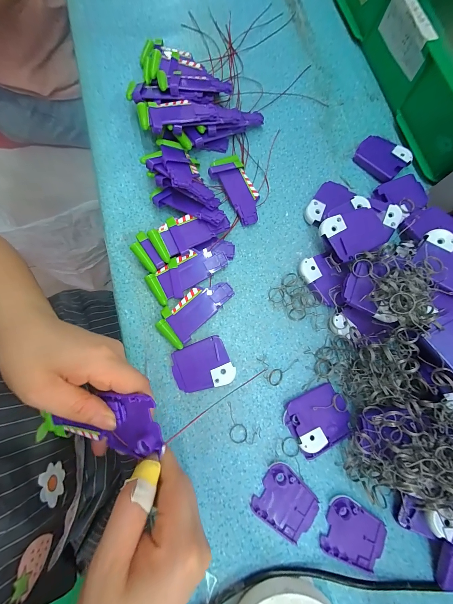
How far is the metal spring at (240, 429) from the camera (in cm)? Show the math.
Edges: (227, 402), (260, 430)
Physical size ≈ 4.5 cm
Size in pixels = √((260 − 227)² + (430 − 402)²) = 43 px
Focal length ≈ 260 px
Depth = focal length × physical size / size in pixels = 260 × 4.5 / 43 = 27.2 cm
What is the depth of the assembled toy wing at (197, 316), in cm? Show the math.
Edges: (227, 283), (169, 343)
Physical size ≈ 9.3 cm
Size in pixels = √((227 − 169)² + (343 − 283)²) = 83 px
Depth = focal length × physical size / size in pixels = 260 × 9.3 / 83 = 29.1 cm
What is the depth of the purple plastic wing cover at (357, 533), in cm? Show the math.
Edges: (326, 518), (384, 544)
Physical size ≈ 6.2 cm
Size in pixels = √((384 − 326)² + (544 − 518)²) = 64 px
Depth = focal length × physical size / size in pixels = 260 × 6.2 / 64 = 25.2 cm
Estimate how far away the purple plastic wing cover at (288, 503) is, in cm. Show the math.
Edges: (262, 480), (313, 520)
Physical size ≈ 6.4 cm
Size in pixels = √((313 − 262)² + (520 − 480)²) = 65 px
Depth = focal length × physical size / size in pixels = 260 × 6.4 / 65 = 25.6 cm
